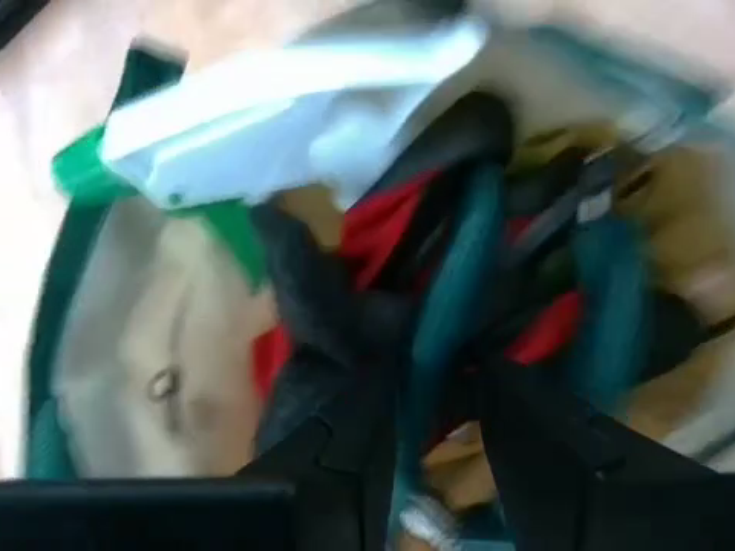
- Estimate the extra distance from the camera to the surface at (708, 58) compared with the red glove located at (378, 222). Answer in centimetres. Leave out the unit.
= 8.6
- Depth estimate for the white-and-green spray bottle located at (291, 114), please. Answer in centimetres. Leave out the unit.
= 10.6
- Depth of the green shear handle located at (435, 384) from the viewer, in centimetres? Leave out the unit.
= 10.9
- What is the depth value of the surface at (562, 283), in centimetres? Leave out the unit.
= 12.6
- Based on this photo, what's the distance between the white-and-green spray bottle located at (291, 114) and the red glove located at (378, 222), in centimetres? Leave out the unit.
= 3.3
